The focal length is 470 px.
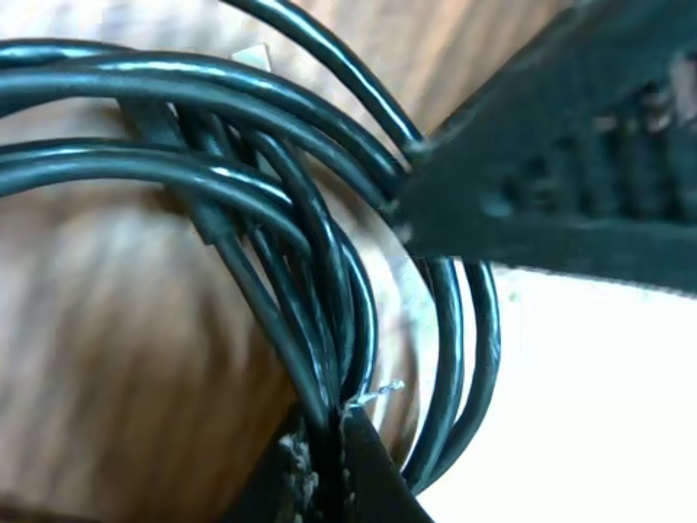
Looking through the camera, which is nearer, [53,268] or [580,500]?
[53,268]

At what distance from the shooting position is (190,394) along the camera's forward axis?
0.321 feet

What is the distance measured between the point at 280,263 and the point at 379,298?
0.028 m

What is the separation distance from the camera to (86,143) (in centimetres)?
7.4

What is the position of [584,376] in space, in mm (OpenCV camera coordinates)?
(63, 31, 127)

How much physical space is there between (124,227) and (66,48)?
3.4cm

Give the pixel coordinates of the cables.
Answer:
(87,87)

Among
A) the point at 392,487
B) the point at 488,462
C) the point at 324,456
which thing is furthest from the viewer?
the point at 488,462

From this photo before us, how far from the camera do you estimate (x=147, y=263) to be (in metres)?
0.095

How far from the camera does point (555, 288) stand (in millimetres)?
124

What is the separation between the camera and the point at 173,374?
9.7 centimetres

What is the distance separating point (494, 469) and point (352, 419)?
0.057 meters

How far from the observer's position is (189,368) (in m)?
0.098

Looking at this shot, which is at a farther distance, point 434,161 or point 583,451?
point 583,451

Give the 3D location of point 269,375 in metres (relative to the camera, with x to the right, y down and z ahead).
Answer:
(-0.017, 0.025, 0.103)

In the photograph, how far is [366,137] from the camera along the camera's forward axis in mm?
87

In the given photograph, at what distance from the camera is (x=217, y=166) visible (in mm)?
81

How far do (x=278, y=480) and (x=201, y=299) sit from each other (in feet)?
0.152
